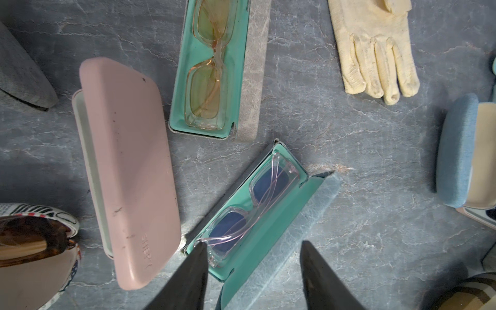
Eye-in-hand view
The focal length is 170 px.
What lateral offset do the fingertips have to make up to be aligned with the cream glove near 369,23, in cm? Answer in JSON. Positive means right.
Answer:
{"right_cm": 17.1}
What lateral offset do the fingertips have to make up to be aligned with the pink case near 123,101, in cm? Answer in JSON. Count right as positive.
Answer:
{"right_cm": -9.4}
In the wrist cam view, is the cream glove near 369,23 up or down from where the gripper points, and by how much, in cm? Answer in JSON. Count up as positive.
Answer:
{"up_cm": 13.1}
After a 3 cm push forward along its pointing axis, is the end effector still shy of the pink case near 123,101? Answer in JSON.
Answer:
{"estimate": true}
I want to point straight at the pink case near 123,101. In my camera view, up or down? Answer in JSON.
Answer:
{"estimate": "up"}
